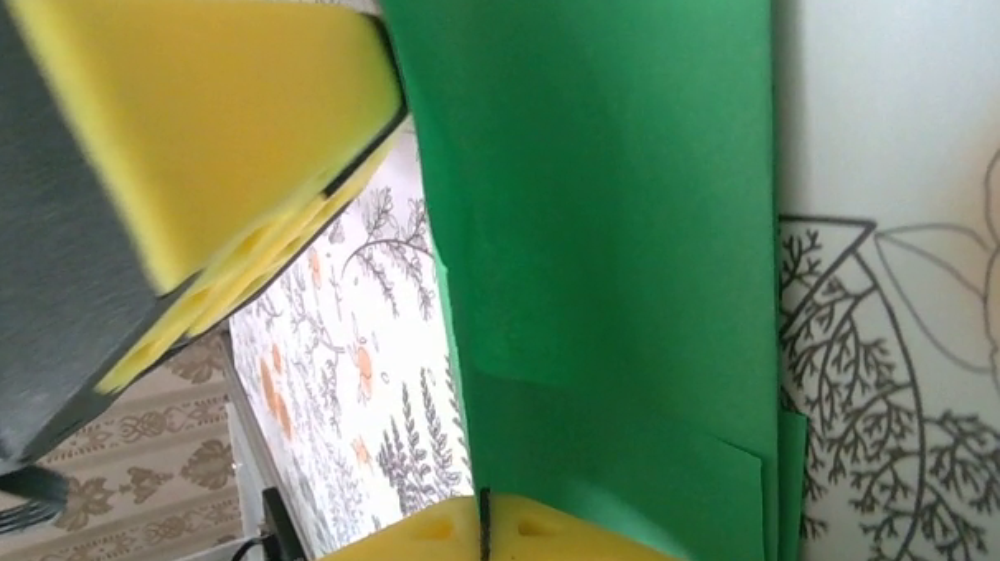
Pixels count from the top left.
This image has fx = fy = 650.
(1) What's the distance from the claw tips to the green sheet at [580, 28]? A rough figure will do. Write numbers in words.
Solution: three inches
